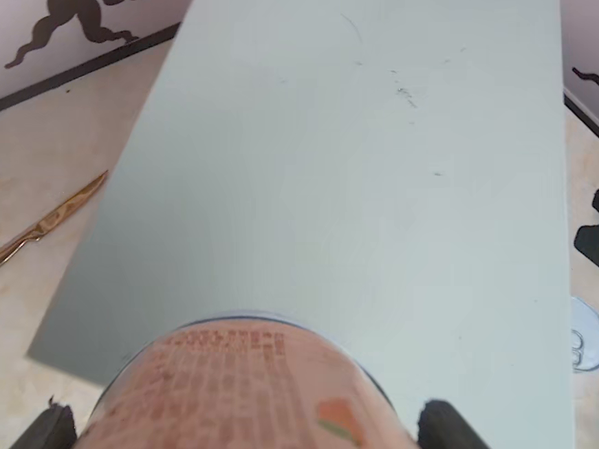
Question: How far from the camera would you say the surface at (115, 328) is?
A. 182mm B. 73mm C. 116mm D. 286mm
Answer: A.

Question: how far away is the surface at (571, 71) from the camera in this shot
A. 1398mm B. 4541mm C. 776mm D. 2520mm
Answer: C.

Question: Quick one: depth of the surface at (110, 233)?
A. 763mm B. 195mm C. 307mm D. 484mm
Answer: B.

Question: What's the camera depth reading for the surface at (303, 260)?
A. 529mm B. 206mm C. 330mm D. 128mm
Answer: B.

Question: Is the surface at (456, 428) nearer the camera than the surface at (486, 68), or is it the reverse?
A. the surface at (486, 68) B. the surface at (456, 428)
Answer: B.

Question: How far off is the surface at (443, 2) from whoever took this picture?
A. 509mm B. 276mm
Answer: B.

